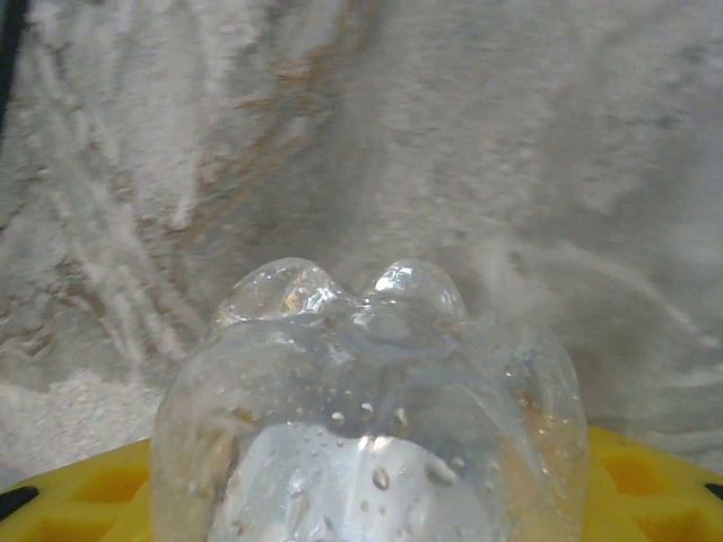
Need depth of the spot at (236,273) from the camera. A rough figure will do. About 123 millimeters
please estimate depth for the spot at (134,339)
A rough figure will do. About 153 millimeters
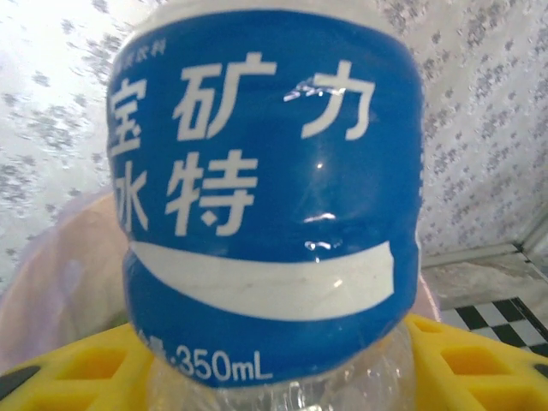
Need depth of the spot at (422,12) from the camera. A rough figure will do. About 359 millimeters
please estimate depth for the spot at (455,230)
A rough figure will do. About 683 millimeters
